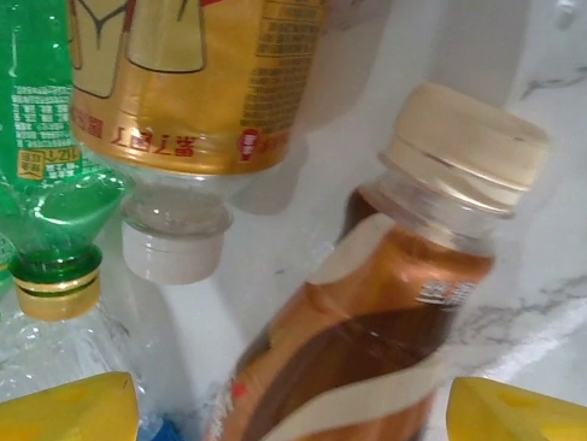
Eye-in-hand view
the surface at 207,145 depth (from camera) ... 10.4 centimetres
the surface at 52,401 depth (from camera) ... 7.7 centimetres
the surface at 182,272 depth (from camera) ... 13.3 centimetres
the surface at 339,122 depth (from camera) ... 13.6 centimetres
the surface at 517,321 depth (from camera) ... 12.9 centimetres
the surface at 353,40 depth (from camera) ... 12.7 centimetres
